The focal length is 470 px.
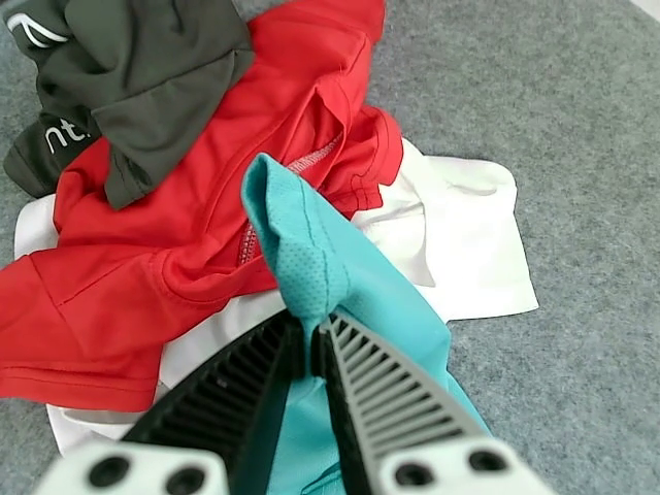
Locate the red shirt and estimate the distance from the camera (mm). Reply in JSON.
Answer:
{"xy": [207, 186], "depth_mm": 231}

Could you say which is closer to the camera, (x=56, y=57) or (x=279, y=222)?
(x=279, y=222)

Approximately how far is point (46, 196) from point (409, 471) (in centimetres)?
26.8

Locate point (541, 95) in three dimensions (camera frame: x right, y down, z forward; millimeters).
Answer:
(144, -97, 310)

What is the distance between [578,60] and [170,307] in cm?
30.4

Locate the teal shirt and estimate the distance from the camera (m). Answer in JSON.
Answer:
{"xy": [307, 249], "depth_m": 0.123}

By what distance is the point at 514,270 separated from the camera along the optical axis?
0.28 m

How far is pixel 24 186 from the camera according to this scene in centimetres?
27.7

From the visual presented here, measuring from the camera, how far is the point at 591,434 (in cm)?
25.6

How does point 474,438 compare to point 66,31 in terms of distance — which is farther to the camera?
point 66,31

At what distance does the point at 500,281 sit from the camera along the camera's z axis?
0.923 ft

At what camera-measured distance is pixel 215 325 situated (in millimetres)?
237

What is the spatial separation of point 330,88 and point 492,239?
13.5 cm

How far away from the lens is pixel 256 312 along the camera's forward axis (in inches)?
9.44

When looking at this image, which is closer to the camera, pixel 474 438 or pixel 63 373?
pixel 474 438

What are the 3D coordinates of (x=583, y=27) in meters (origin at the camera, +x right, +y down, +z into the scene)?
(0.179, -0.149, 0.323)

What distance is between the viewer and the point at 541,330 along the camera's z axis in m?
0.28

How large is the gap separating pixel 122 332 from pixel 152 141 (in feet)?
0.30

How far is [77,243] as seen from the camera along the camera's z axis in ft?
0.75
